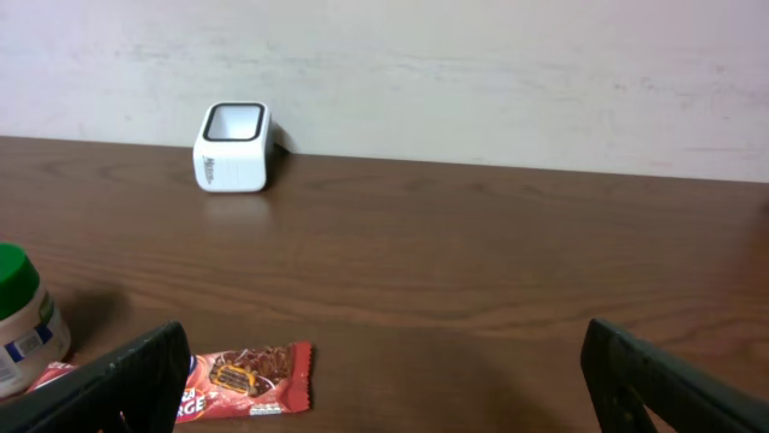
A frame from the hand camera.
To have a horizontal scan of the image reach the red snack packet at (246,383) only after the green-lidded jar at (33,328), should it begin at the right or left edge?
Answer: left
Turn this picture upside down. Is the red snack packet at (246,383) then on the left or right of the green-lidded jar at (33,328)?
Answer: left
